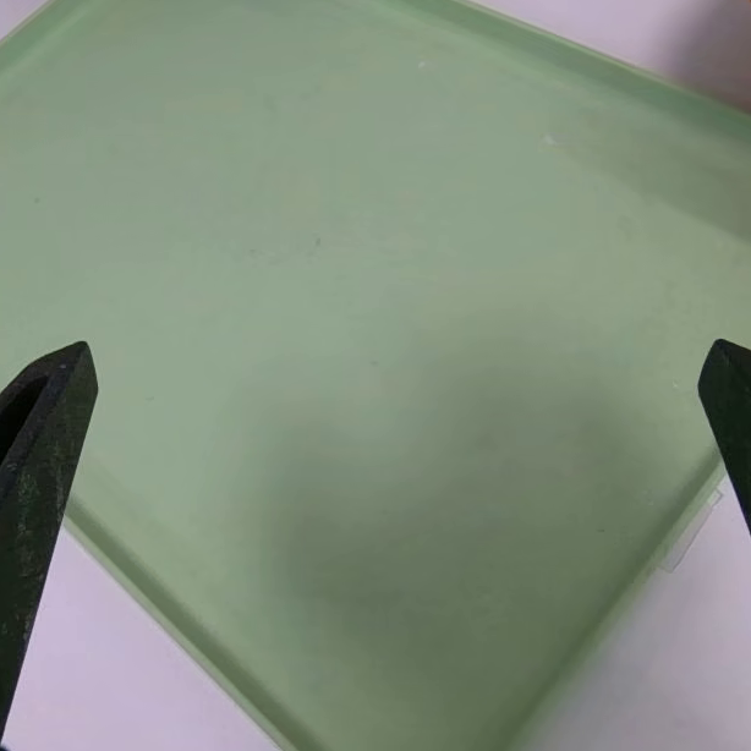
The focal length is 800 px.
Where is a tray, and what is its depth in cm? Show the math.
Pixel: (399, 239)
Endpoints: (93, 549), (591, 51)
Size in pixels = √((591 − 93)² + (549 − 51)²) = 704 px
Actual size ≈ 27.2 cm
Depth = focal length × actual size ÷ size in pixels = 800 × 27.2 ÷ 704 = 30.9 cm
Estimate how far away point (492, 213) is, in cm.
30.1
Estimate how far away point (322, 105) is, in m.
0.34
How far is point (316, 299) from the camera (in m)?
0.30
